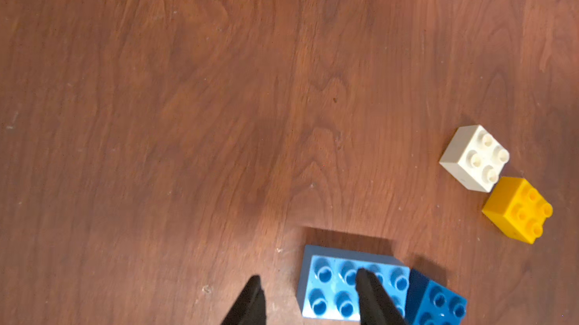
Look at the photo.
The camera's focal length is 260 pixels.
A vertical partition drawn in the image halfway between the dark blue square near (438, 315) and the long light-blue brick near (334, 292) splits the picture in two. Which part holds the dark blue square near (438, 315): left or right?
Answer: right
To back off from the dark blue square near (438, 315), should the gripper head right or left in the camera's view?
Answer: left
